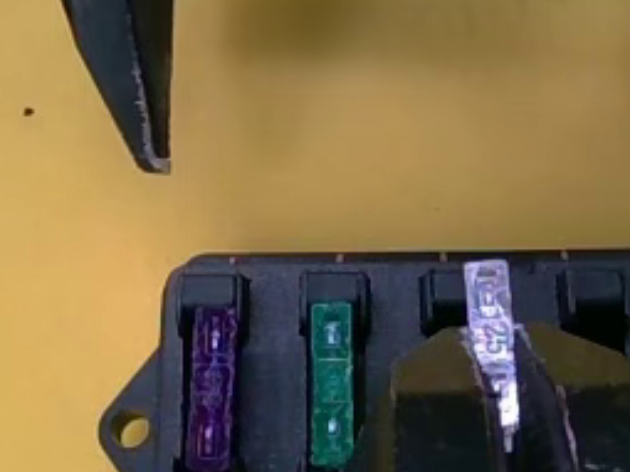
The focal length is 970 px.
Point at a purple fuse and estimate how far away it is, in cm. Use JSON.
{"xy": [213, 369], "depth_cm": 11.8}
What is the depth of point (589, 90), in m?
0.17
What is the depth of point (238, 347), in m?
0.12
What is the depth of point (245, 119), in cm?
16.0
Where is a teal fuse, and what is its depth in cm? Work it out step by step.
Position in the image: (327, 315)
Edges: (331, 302), (331, 468)
Size in the image = 468 − 302 = 166 px
True size ≈ 2.0 cm
Distance from the camera = focal length × true size / size in the image = 970 × 2.0 / 166 = 11.7 cm
